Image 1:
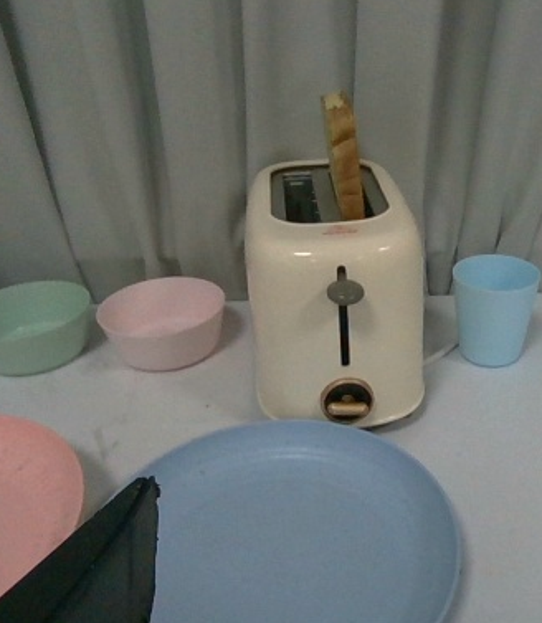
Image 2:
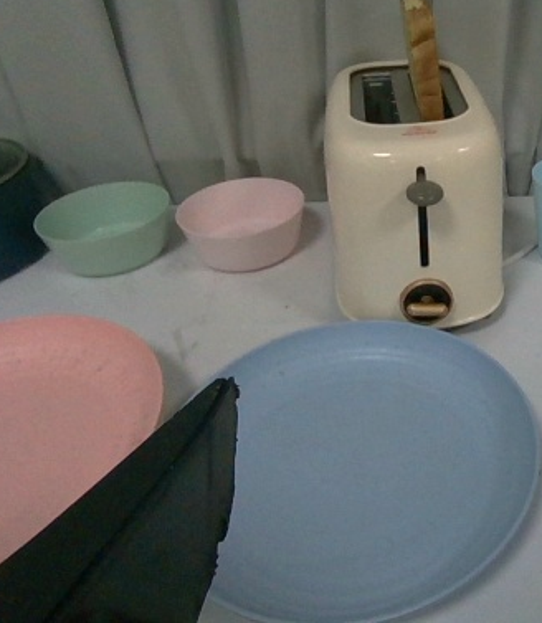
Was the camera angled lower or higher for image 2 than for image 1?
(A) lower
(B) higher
A

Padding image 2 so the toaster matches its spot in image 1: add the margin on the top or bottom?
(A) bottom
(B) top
B

